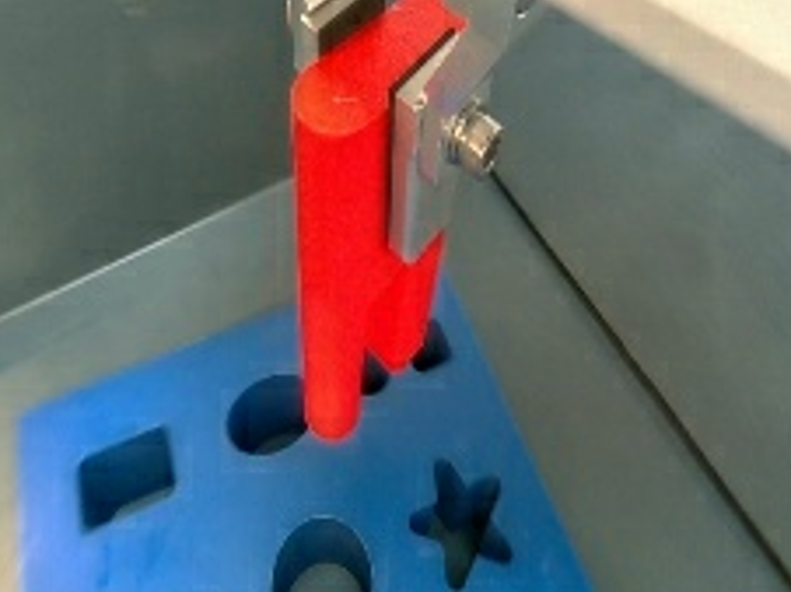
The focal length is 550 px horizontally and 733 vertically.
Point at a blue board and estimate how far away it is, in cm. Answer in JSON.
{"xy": [173, 509], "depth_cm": 24.6}
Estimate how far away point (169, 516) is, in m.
0.24
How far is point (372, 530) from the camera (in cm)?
24.3
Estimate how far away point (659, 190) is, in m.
0.33
